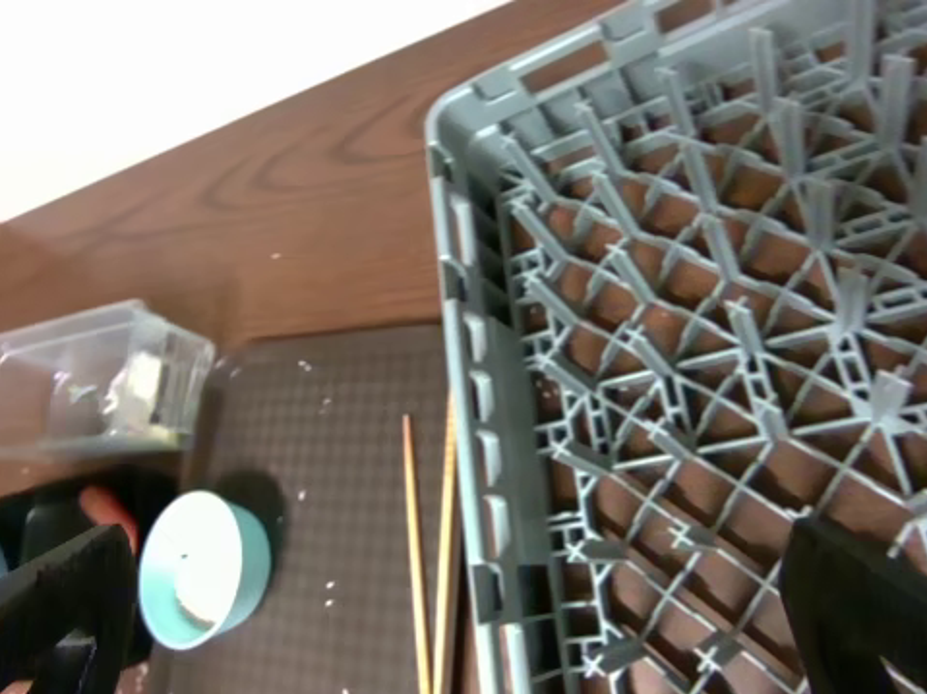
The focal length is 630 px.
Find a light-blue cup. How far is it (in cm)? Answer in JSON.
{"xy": [208, 544], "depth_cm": 54.8}
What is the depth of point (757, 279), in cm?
39.3
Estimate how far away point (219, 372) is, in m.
0.63
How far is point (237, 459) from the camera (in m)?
0.58
